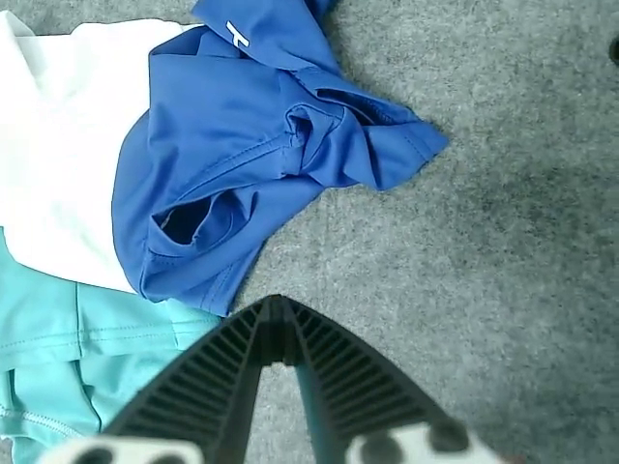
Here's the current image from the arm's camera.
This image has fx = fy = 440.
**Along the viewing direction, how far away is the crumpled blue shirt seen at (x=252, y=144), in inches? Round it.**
The camera is separated from the crumpled blue shirt seen at (x=252, y=144) by 11 inches.

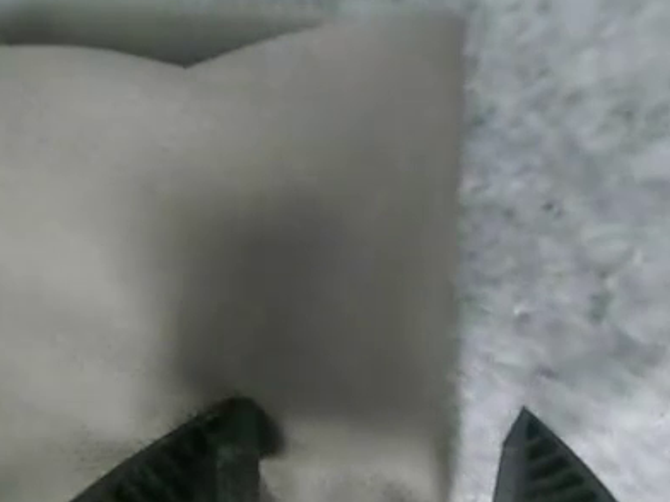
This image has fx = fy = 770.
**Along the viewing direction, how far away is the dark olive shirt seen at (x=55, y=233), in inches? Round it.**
The camera is separated from the dark olive shirt seen at (x=55, y=233) by 5 inches.

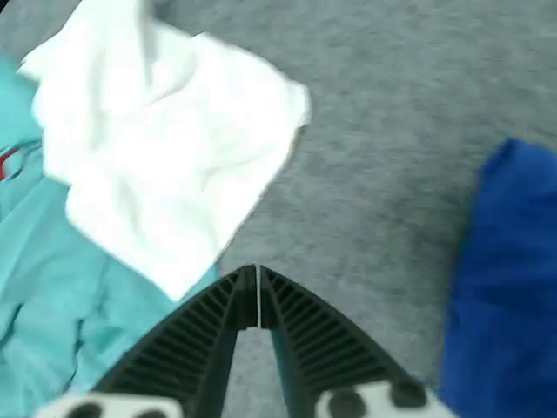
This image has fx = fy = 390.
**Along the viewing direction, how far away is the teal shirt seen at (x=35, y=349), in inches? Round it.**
The camera is separated from the teal shirt seen at (x=35, y=349) by 11 inches.

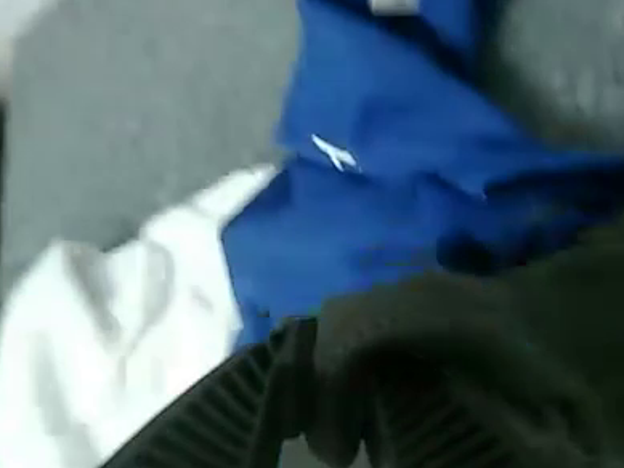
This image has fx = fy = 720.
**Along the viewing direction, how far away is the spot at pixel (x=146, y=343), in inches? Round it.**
The camera is separated from the spot at pixel (x=146, y=343) by 13 inches.

